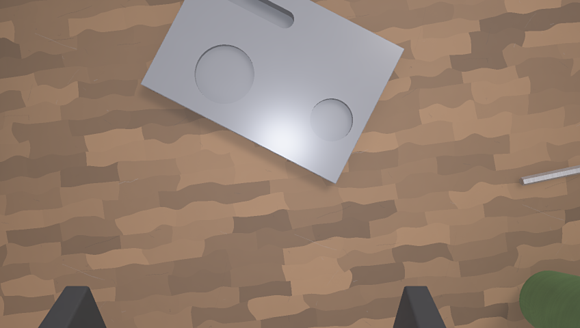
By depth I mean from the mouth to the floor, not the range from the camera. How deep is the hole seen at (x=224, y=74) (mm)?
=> 4
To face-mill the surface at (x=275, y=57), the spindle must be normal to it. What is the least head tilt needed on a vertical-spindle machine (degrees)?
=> 0
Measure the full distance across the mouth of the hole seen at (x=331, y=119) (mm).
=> 35
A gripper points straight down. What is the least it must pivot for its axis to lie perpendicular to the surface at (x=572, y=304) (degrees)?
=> 83
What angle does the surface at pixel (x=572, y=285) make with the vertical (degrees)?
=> 7
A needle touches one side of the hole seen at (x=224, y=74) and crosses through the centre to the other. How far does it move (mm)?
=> 49
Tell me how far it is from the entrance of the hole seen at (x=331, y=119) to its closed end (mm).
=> 5
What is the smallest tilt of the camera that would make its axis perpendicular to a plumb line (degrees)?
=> 89
